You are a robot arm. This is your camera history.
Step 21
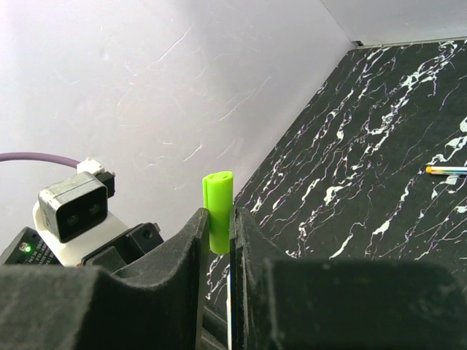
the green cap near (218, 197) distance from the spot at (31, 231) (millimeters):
225
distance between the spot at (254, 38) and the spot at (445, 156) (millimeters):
477
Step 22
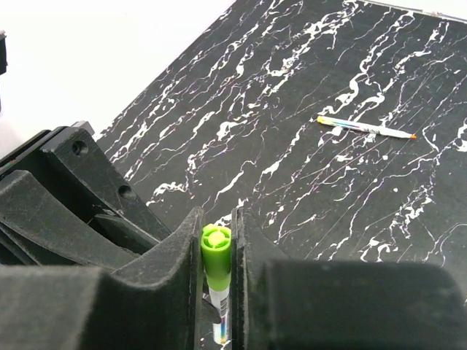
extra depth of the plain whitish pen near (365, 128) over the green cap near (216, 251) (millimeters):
324
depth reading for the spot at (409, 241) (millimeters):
353
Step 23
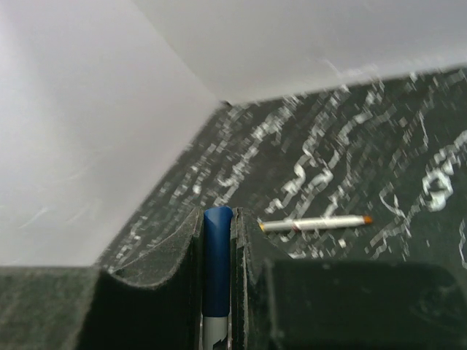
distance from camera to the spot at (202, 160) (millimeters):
647
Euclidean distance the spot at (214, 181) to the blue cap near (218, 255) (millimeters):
448
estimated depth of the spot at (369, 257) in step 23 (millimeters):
278
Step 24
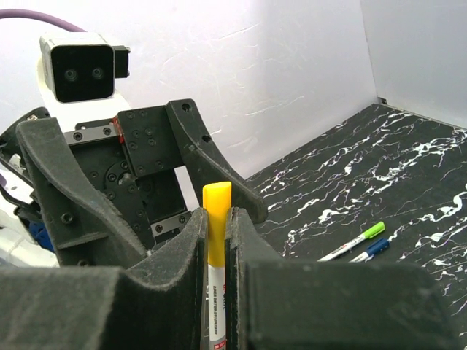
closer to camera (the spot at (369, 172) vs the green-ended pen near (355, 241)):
green-ended pen near (355, 241)
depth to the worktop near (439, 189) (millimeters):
551
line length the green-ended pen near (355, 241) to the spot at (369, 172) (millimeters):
194
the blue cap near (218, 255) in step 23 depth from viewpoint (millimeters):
109
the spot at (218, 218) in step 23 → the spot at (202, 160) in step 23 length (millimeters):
528
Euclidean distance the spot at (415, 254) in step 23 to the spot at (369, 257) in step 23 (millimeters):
38
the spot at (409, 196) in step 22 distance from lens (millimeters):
377
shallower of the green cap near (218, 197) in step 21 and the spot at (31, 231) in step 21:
green cap near (218, 197) in step 21
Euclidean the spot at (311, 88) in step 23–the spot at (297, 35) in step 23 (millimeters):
92
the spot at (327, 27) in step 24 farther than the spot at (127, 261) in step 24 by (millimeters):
615
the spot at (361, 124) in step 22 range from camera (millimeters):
439
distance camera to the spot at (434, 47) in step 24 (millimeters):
651
